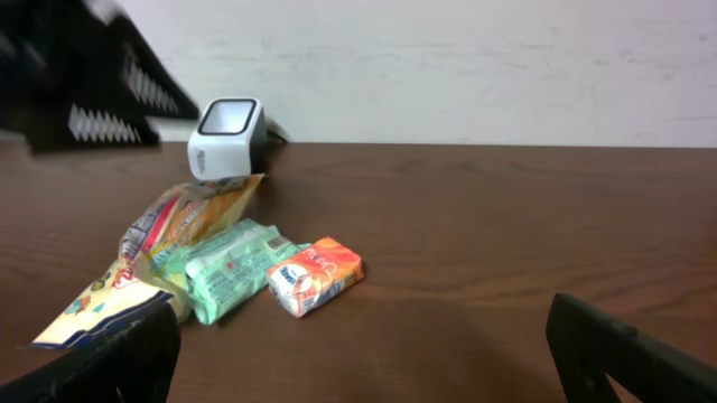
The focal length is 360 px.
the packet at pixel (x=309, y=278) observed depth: 12 in.
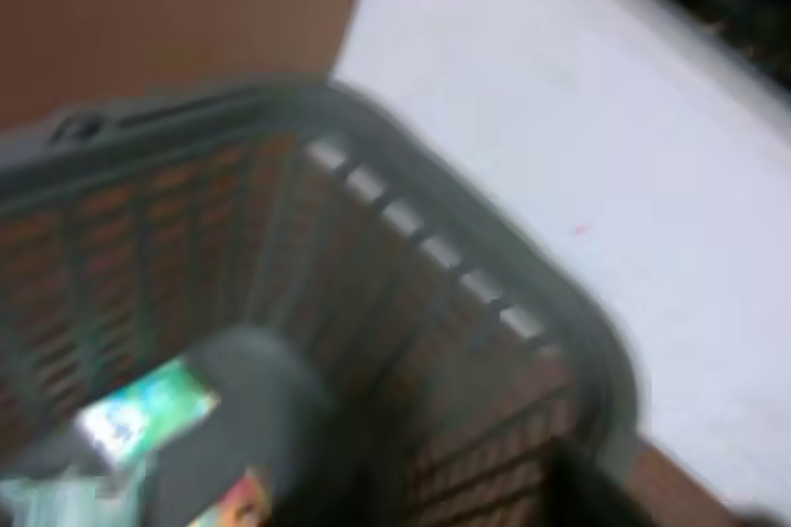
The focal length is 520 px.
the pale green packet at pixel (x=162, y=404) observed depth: 16 in.
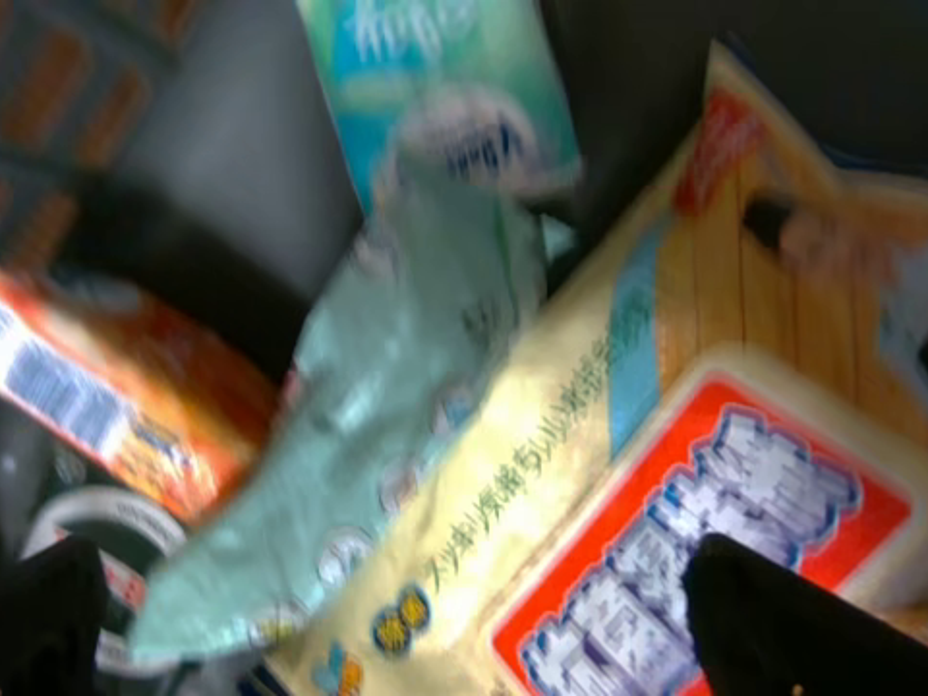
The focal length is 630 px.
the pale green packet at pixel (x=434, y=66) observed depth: 6 in.
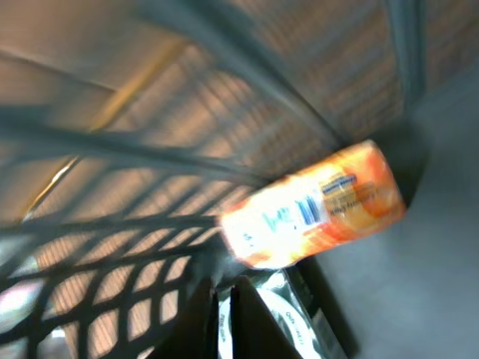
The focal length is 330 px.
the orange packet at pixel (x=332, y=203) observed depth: 5 in.
